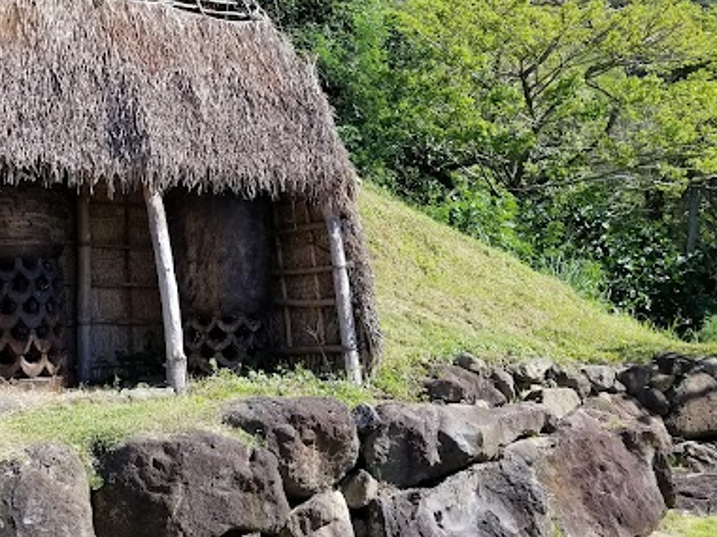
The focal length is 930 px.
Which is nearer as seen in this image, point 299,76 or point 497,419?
point 497,419

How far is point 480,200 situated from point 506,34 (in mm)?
3661

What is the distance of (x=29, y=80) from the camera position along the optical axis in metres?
7.12

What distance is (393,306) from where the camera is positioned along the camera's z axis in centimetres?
1110

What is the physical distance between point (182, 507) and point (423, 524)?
1.94 metres

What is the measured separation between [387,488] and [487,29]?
45.1 feet

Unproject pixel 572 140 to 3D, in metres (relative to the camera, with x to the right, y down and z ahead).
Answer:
(4.28, -2.57, 19.36)

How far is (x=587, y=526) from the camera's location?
7.56m

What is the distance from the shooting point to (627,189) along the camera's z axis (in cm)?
1902

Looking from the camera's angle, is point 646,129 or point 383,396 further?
point 646,129

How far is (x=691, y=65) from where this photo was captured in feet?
63.3

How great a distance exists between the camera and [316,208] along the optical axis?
9025mm

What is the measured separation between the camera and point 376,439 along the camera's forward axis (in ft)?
21.2

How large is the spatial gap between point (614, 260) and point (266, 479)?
14.0 m

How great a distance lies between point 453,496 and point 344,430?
102 cm

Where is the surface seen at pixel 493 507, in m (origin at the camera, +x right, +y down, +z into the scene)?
(0.96, 1.72, 6.74)

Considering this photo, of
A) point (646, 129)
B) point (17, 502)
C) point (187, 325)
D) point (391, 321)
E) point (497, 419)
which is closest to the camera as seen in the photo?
point (17, 502)

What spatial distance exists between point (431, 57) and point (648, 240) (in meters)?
5.77

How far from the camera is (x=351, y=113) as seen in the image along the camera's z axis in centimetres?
1838

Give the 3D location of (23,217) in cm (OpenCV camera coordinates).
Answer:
(-286, -44, 775)

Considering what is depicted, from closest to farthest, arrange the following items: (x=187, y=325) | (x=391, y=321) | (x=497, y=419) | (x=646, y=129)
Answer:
(x=497, y=419)
(x=187, y=325)
(x=391, y=321)
(x=646, y=129)

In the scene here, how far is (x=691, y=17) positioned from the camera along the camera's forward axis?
19.0m
